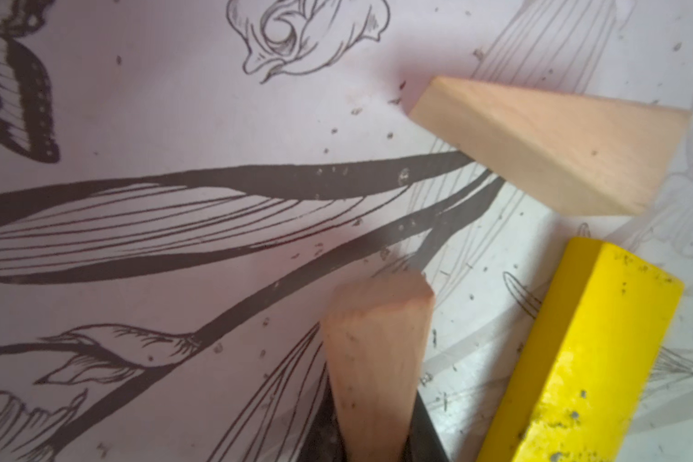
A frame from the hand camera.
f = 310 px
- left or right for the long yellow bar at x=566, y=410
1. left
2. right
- 2.
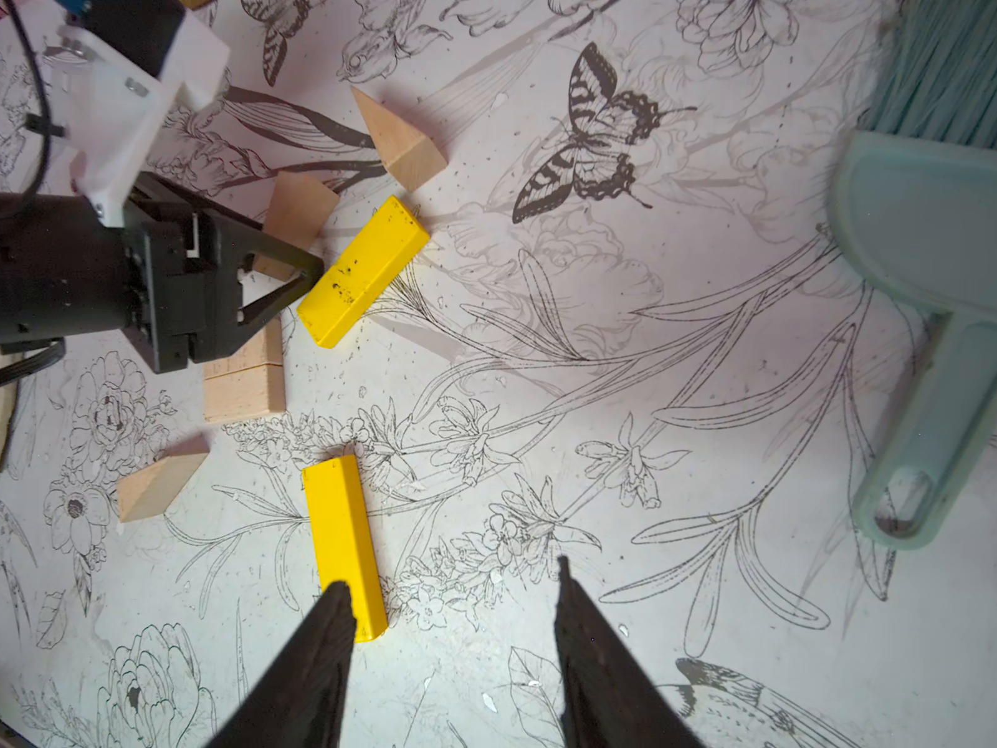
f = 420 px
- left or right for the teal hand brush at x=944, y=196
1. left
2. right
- 2.
